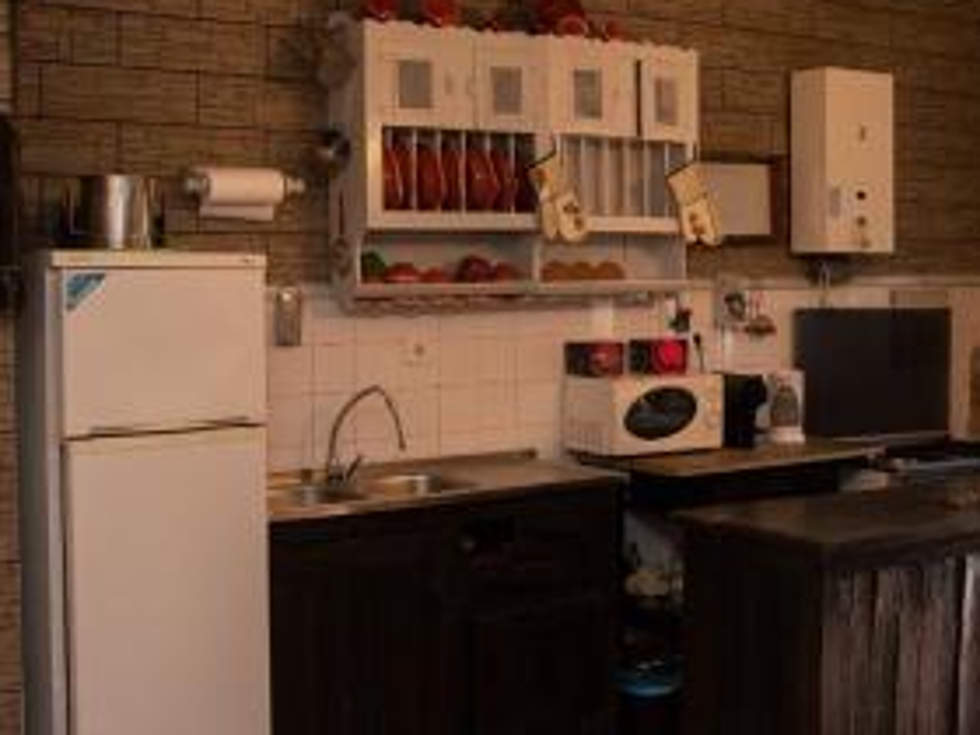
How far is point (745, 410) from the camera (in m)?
5.543
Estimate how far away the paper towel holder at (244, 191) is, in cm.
435.2
